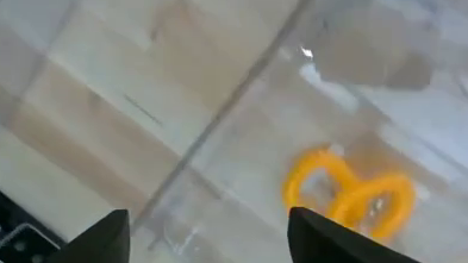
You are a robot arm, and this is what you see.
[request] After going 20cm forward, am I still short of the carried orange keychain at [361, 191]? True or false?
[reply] false
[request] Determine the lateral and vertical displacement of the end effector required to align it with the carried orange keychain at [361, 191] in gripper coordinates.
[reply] right 9.1cm and down 3.5cm
